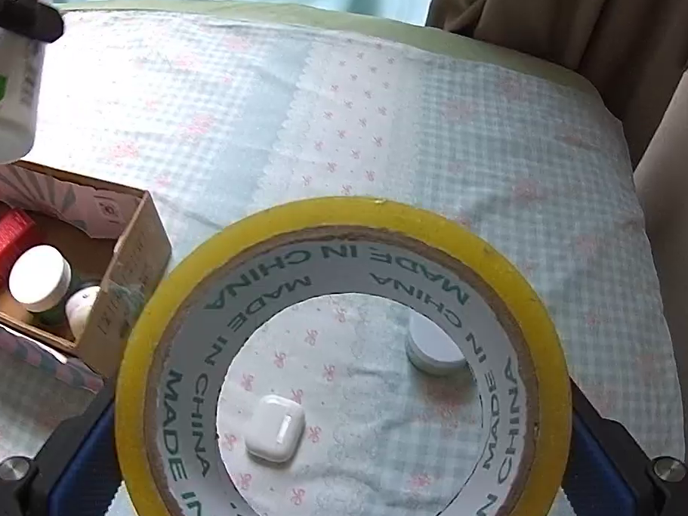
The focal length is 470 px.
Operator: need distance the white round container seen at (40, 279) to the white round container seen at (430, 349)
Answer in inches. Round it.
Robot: 15
